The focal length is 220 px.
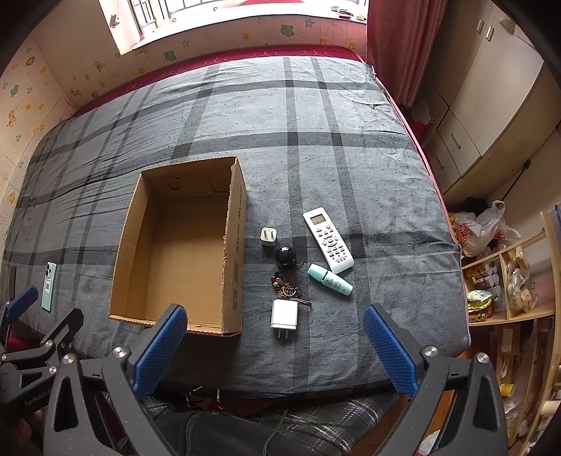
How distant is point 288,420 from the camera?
366mm

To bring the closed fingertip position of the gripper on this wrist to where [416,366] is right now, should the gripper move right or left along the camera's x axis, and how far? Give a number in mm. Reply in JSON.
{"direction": "right", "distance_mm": 55}

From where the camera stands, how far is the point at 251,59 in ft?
2.197

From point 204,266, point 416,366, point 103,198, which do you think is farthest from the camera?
point 103,198

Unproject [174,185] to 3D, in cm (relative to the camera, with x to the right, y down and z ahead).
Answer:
(-22.6, -12.6, 42.5)

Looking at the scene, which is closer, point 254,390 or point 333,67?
point 254,390

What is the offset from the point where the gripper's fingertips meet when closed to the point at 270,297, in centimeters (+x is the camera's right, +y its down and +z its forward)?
(-1.2, 6.3, 25.9)

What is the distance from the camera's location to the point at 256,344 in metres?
0.354

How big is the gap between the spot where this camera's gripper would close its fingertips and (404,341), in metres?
0.077

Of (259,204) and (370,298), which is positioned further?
(259,204)

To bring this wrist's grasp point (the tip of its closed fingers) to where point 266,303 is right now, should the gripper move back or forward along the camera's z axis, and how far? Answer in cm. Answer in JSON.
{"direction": "forward", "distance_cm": 25.5}

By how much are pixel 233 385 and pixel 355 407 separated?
250 mm

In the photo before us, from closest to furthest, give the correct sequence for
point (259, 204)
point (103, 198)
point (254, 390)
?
point (254, 390)
point (259, 204)
point (103, 198)

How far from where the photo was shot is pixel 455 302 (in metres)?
0.331

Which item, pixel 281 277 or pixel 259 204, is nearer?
pixel 281 277

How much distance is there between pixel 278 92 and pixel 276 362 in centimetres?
75.9

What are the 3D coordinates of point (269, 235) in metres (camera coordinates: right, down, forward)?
(-0.014, -0.014, 0.404)

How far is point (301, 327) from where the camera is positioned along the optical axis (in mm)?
363

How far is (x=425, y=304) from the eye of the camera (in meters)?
0.342

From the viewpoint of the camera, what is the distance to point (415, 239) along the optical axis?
0.397 m

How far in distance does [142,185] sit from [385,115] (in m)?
0.705

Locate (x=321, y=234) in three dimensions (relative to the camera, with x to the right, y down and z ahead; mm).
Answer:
(86, -17, 407)

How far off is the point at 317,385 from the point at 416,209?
42.3 cm

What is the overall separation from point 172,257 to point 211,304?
137 mm

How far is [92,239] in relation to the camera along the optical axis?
0.456 m

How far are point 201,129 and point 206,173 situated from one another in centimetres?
27.1

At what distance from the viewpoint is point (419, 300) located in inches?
13.69
